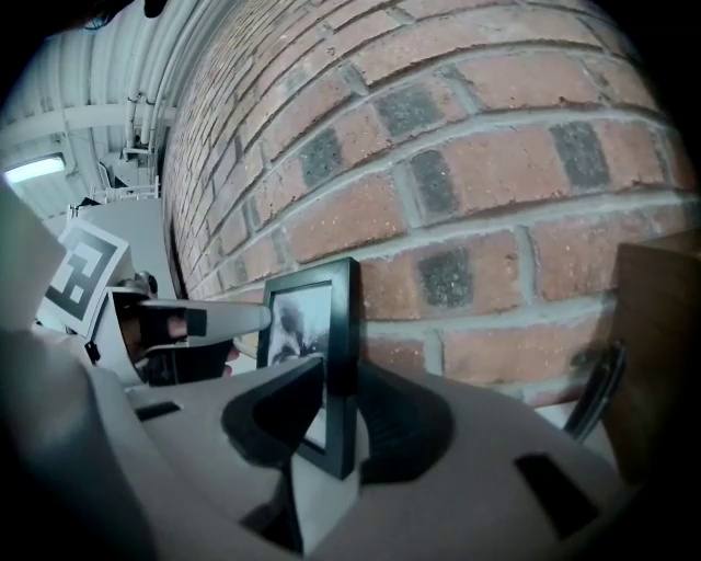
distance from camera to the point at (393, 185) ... 9.5 centimetres
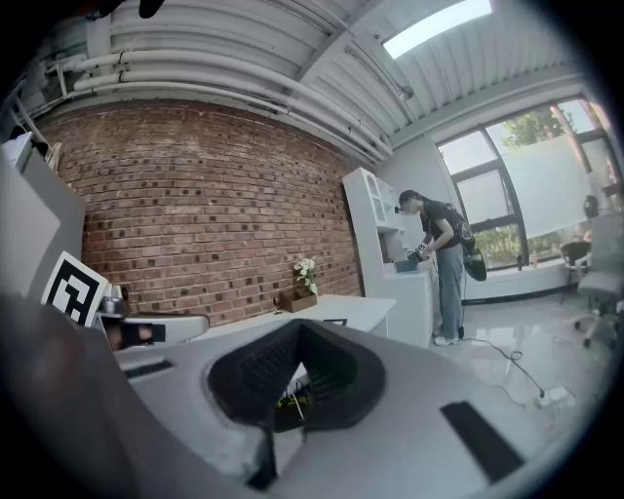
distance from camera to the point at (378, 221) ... 135.1 centimetres
